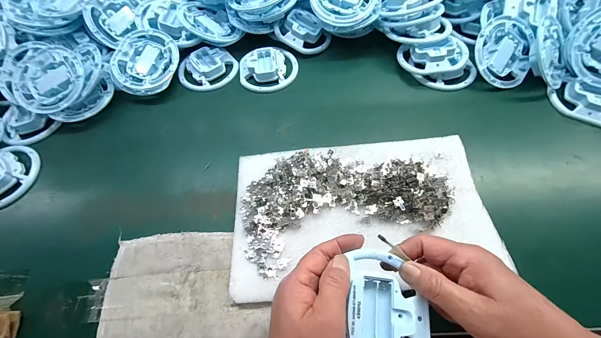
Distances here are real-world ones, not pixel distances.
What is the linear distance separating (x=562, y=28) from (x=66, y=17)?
0.820 m

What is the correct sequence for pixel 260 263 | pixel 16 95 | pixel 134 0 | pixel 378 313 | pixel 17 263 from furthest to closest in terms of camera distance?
pixel 134 0 > pixel 16 95 > pixel 17 263 > pixel 260 263 > pixel 378 313

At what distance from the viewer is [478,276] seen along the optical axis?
0.701 ft

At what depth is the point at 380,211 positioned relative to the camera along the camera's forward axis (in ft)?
1.076

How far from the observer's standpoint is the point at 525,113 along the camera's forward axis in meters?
0.398

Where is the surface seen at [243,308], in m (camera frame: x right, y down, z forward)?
(-0.062, 0.151, 0.293)

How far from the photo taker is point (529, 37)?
0.426m

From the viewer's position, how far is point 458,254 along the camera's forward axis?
8.94 inches

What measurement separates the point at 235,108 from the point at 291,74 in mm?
114

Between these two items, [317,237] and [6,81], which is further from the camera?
[6,81]

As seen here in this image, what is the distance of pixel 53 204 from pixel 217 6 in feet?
1.356

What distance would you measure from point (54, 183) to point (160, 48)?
0.860 ft

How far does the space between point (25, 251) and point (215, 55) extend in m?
0.389

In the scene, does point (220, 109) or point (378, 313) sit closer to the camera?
point (378, 313)

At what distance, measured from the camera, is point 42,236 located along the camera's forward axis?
0.362m

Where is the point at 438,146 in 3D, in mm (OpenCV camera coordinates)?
(191, -30, 375)

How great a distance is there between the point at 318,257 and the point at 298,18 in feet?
1.373

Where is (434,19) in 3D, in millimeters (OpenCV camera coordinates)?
(215, -240, 436)

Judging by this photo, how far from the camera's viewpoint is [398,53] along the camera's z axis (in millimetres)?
463

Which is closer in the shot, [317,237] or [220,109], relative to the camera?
[317,237]

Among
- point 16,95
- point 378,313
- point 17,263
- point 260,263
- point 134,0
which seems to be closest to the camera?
point 378,313

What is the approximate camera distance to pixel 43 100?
1.368ft

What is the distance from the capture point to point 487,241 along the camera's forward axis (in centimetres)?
30.9
